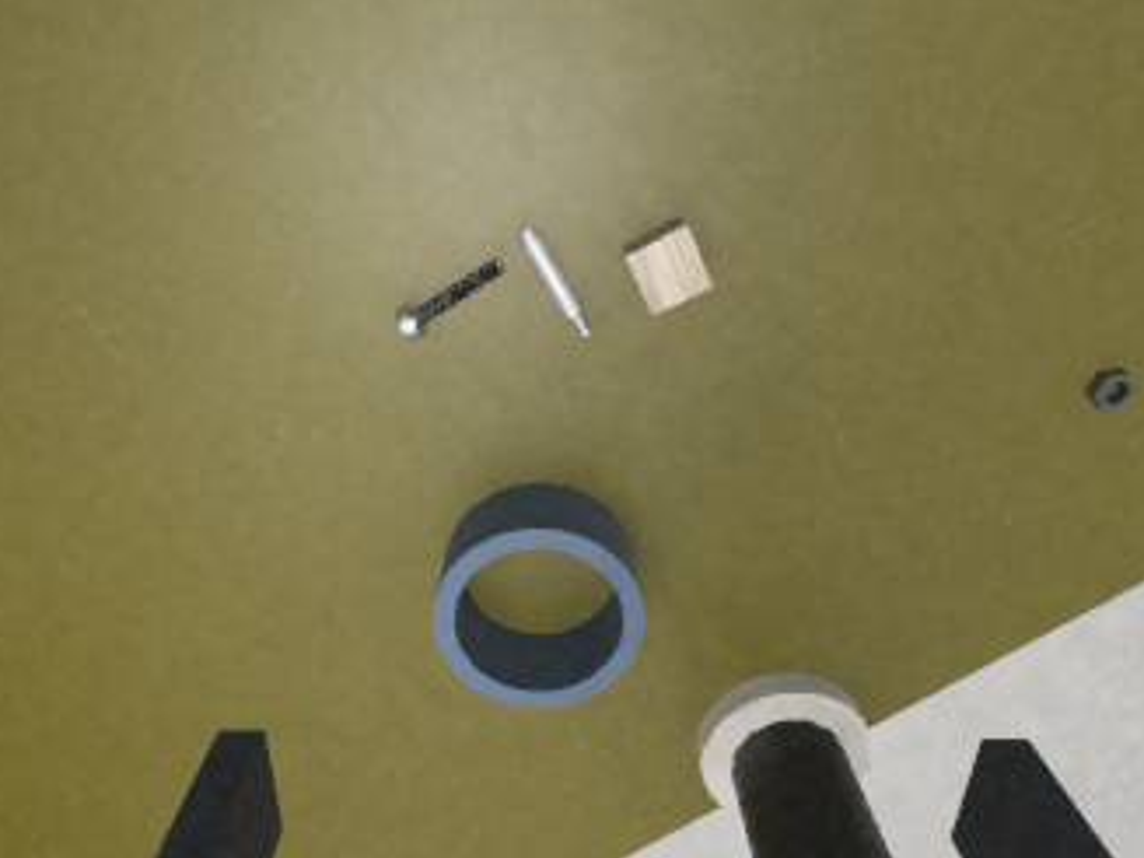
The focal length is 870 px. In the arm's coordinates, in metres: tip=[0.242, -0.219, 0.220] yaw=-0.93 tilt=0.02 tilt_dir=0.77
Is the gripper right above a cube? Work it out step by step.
Cube: at (666, 264)
Going straight down, the gripper lands at: (570, 303)
Gap right in the image ≈ 0.037 m
Gap up in the image ≈ 0.019 m
Image right, in the arm's axes = (cos(yaw), sin(yaw)) = (cos(-0.93), sin(-0.93)) = (0.598, -0.802)
Image up, in the arm's axes = (-sin(yaw), cos(yaw)) = (0.802, 0.598)
Move = gap right * image right + gap up * image up = 0.037 * (0.598, -0.802) + 0.019 * (0.802, 0.598) = (0.037, -0.018) m
Target = tip + move = (0.242, -0.219) + (0.037, -0.018) = (0.279, -0.237) m
Length of the move = sqrt(0.037^2 + (-0.018)^2) = 0.041 m
Lined up (within 0.02 m)? 0.041 >= 0.02, so no
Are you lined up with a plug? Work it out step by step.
Plug: at (554, 278)
Going straight down, the gripper lands at: (570, 303)
Gap right in the image ≈ -0.007 m
Gap up in the image ≈ 0.010 m
Image right, in the arm's axes = (cos(yaw), sin(yaw)) = (cos(-0.93), sin(-0.93)) = (0.598, -0.802)
Image up, in the arm's axes = (-sin(yaw), cos(yaw)) = (0.802, 0.598)
Move = gap right * image right + gap up * image up = -0.007 * (0.598, -0.802) + 0.010 * (0.802, 0.598) = (0.004, 0.012) m
Target = tip + move = (0.242, -0.219) + (0.004, 0.012) = (0.246, -0.207) m
Length of the move = sqrt(0.004^2 + 0.012^2) = 0.013 m
Lined up (within 0.02 m)? 0.013 < 0.02, so yes
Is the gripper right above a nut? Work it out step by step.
Nut: at (1121, 390)
Going straight down, the gripper lands at: (570, 303)
Gap right in the image ≈ 0.244 m
Gap up in the image ≈ -0.038 m
Image right, in the arm's axes = (cos(yaw), sin(yaw)) = (cos(-0.93), sin(-0.93)) = (0.598, -0.802)
Image up, in the arm's axes = (-sin(yaw), cos(yaw)) = (0.802, 0.598)
Move = gap right * image right + gap up * image up = 0.244 * (0.598, -0.802) + (-0.038) * (0.802, 0.598) = (0.115, -0.218) m
Target = tip + move = (0.242, -0.219) + (0.115, -0.218) = (0.357, -0.437) m
Length of the move = sqrt(0.115^2 + (-0.218)^2) = 0.246 m
Lined up (within 0.02 m)? 0.246 >= 0.02, so no
